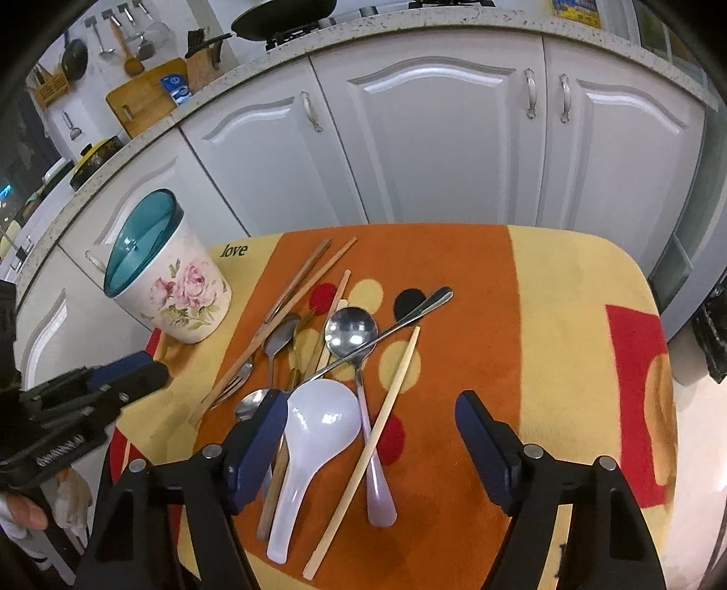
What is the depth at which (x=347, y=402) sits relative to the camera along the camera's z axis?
0.612 feet

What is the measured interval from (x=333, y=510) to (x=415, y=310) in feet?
0.525

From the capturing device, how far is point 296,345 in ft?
0.760

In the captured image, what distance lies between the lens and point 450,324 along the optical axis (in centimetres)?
20.5

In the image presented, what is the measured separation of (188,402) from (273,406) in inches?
7.77

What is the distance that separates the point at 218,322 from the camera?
0.904ft

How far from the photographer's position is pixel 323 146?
1.802 feet

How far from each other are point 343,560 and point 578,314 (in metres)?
0.247

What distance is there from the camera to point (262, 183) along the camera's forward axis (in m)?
0.680

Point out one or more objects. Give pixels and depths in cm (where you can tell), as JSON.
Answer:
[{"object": "white plastic spoon", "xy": [317, 427], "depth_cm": 17.7}, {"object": "cutting board", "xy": [145, 95]}, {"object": "pan", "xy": [282, 17]}]

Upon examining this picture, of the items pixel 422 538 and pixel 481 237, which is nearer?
pixel 422 538

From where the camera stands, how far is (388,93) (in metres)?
0.406

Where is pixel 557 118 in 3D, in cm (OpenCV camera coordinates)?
(36.5, -39.2, 33.0)

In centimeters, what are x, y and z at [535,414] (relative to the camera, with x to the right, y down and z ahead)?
(11.0, 6.0, 15.2)

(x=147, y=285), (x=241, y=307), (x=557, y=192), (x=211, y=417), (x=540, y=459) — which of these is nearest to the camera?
(x=540, y=459)

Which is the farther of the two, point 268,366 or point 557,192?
point 557,192

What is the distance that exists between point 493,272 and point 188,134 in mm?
848

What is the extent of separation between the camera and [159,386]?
142 mm
